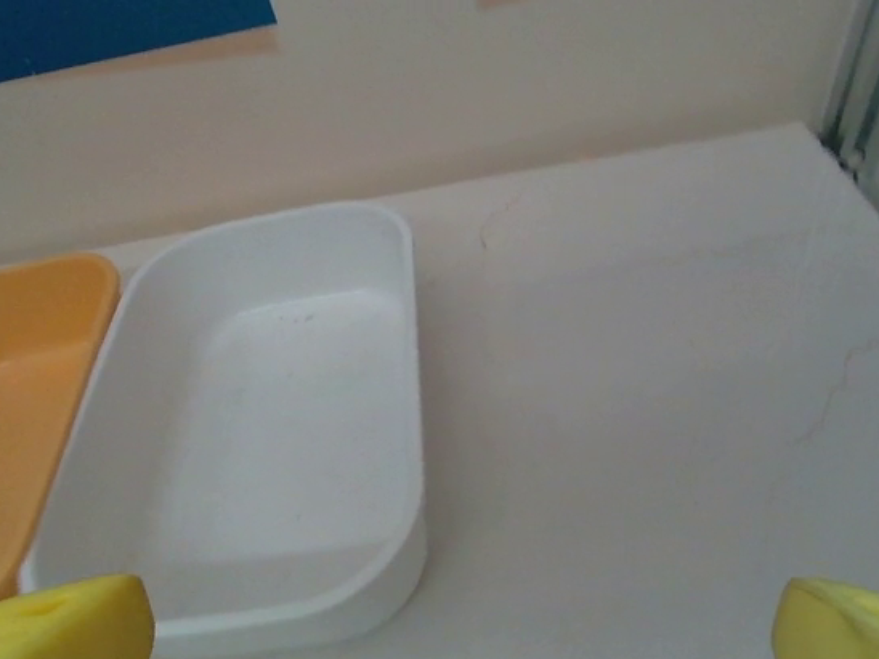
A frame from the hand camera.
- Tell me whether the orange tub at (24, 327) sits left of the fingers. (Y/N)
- Y
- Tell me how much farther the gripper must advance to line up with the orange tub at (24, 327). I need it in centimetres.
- 30.4 centimetres in the pointing direction.
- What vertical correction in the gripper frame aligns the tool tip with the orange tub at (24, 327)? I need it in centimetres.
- Move 7.6 centimetres down.
